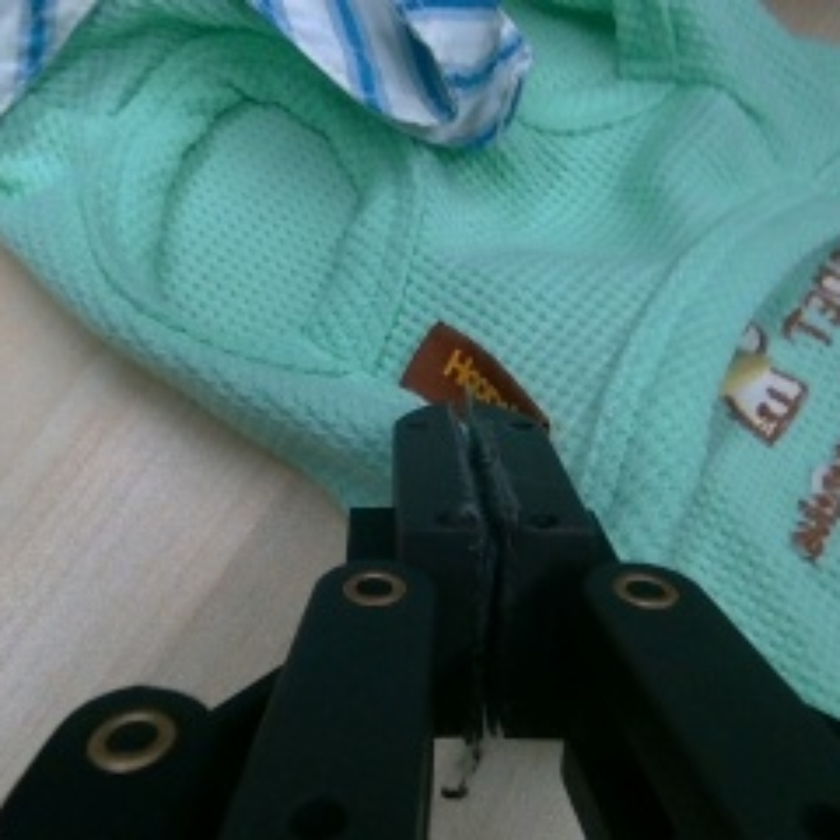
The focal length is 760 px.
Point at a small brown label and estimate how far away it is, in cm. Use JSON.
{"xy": [453, 372], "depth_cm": 11.3}
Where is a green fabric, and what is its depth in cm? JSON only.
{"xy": [257, 236], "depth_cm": 14.4}
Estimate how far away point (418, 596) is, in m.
0.069
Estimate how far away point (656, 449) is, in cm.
10.4
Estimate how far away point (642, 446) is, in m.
0.104
